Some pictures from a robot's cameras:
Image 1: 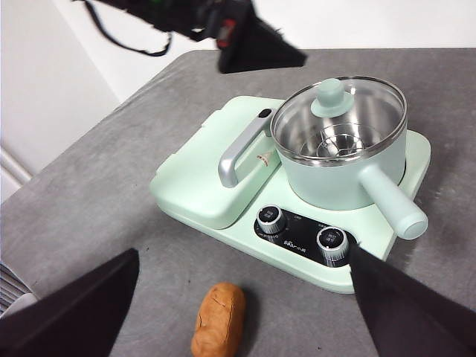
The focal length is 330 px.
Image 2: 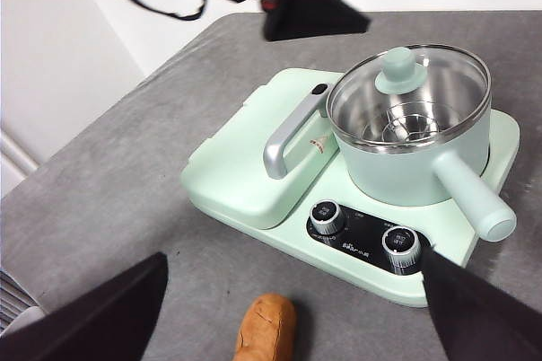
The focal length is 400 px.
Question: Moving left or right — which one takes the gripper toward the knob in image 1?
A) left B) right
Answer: B

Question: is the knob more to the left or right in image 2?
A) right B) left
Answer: A

